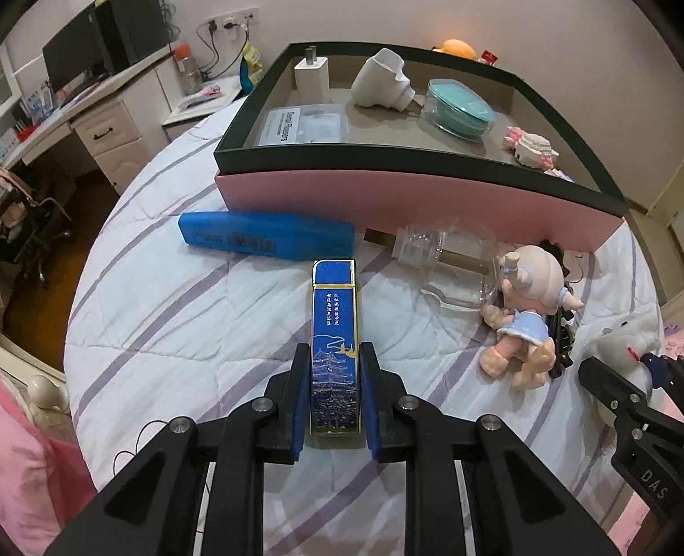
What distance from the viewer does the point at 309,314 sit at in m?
0.132

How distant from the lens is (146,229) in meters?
0.157

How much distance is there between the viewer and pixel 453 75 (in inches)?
9.44

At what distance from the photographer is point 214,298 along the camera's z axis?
134 mm

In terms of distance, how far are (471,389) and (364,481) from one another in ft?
0.215

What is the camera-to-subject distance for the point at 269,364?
4.66 inches

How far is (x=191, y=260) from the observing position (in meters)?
0.145

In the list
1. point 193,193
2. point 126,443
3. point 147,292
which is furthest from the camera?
point 193,193

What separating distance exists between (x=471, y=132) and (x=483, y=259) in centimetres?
13.8

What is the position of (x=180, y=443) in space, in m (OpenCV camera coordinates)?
(-0.044, 0.045, 0.055)

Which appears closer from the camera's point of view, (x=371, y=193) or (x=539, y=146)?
(x=371, y=193)

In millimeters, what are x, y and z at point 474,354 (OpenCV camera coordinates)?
(67, 38, 123)

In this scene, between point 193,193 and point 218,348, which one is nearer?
point 218,348

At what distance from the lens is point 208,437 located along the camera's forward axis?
64 mm

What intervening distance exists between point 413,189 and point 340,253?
5.0 cm

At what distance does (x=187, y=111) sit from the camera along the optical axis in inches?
31.68

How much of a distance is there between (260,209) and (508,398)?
0.164 m

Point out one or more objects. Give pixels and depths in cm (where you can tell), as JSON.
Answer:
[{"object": "slim blue box", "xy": [334, 339], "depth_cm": 11.3}, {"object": "blue case", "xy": [267, 236], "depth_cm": 13.7}, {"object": "doll", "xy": [528, 309], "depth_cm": 11.6}, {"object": "pink box", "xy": [408, 202], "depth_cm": 13.4}, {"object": "clear bottle", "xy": [449, 255]}]
